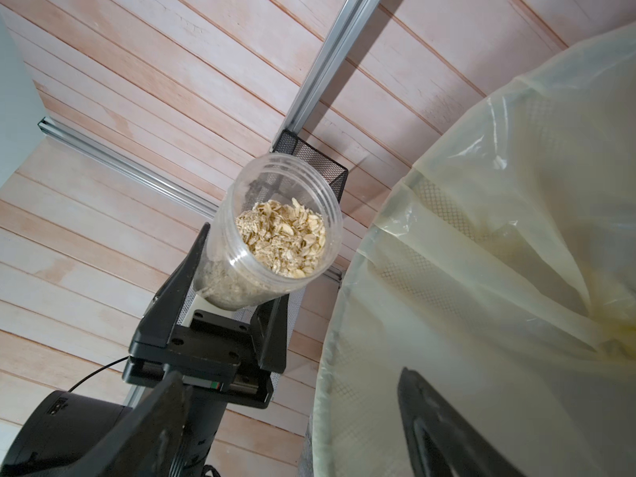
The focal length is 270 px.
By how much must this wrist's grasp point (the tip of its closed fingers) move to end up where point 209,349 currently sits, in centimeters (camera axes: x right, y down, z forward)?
(-6.6, 2.0, 8.0)

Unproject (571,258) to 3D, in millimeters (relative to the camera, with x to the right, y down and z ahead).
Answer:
(182, 13, 210)

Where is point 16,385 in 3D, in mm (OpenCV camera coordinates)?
(-635, 290, 509)

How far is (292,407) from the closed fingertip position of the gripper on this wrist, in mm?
786

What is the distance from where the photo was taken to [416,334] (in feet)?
0.74

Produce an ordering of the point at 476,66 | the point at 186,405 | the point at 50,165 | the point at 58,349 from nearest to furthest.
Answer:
1. the point at 186,405
2. the point at 476,66
3. the point at 58,349
4. the point at 50,165

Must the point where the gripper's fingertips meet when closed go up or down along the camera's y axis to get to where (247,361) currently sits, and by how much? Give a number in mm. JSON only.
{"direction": "down", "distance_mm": 32}

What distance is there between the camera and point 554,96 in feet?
0.52

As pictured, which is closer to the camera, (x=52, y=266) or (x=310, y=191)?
(x=310, y=191)

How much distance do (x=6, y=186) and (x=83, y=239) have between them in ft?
0.69

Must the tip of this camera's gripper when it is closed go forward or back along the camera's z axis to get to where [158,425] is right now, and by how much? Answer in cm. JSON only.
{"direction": "back", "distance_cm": 2.2}

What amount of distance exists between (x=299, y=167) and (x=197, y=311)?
138 millimetres

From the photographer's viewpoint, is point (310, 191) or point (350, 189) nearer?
point (310, 191)

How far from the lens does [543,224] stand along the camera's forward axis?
204 millimetres

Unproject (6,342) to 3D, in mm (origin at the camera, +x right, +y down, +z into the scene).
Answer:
(-671, 210, 518)

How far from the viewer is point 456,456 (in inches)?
2.70

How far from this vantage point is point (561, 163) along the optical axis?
180 mm

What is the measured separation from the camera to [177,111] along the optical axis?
518mm

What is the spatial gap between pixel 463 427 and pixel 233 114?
1.745ft

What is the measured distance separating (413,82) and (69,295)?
81.9cm

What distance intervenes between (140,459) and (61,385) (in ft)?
2.45

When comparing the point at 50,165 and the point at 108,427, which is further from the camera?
the point at 50,165

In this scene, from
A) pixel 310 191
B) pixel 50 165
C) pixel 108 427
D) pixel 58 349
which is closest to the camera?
pixel 310 191

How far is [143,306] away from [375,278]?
662mm

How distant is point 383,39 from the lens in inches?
13.27

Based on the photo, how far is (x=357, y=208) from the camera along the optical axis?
61.1cm

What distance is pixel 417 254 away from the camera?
0.750ft
